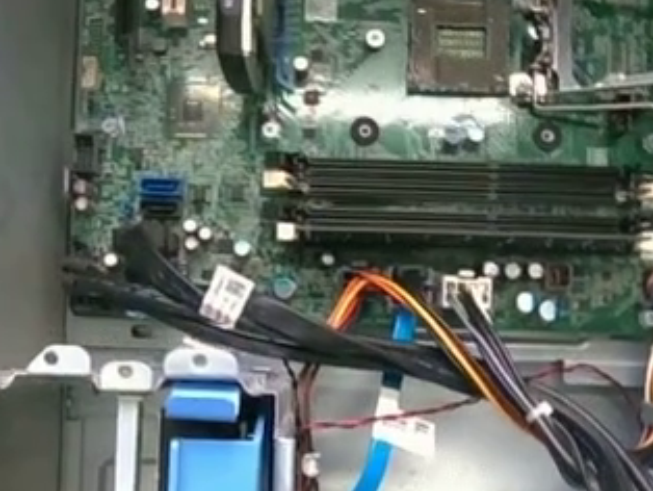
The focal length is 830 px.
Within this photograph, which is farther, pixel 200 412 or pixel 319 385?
pixel 319 385

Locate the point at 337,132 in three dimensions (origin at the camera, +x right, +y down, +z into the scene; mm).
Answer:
(5, -46, 346)

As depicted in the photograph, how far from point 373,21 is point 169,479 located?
225mm

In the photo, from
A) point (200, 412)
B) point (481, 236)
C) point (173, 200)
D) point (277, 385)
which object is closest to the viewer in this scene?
point (200, 412)

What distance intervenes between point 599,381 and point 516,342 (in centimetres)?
3.9

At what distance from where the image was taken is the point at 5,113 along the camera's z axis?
0.258 metres

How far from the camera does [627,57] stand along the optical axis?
1.143 ft

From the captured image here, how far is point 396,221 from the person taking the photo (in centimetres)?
33.1

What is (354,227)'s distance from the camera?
32.5 centimetres

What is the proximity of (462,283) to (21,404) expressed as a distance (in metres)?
0.170

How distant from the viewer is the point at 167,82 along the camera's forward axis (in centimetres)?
34.7

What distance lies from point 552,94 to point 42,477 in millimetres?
254

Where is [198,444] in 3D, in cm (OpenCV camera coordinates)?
(-3.0, 4.7, 19.3)

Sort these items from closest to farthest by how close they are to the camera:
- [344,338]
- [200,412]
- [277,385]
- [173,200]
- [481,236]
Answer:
[200,412] < [277,385] < [344,338] < [481,236] < [173,200]

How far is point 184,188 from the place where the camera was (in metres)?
0.339

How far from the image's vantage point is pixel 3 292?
0.848ft

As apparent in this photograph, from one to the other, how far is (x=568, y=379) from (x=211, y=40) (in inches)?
8.01

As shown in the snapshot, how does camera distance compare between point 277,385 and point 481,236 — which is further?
point 481,236

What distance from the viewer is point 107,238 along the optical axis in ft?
1.112

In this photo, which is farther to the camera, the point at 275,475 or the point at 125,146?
the point at 125,146

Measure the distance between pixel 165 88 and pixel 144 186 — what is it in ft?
0.140

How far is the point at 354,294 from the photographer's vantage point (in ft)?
0.990

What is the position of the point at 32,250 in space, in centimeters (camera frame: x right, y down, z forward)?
(-10.4, 0.2, 29.2)
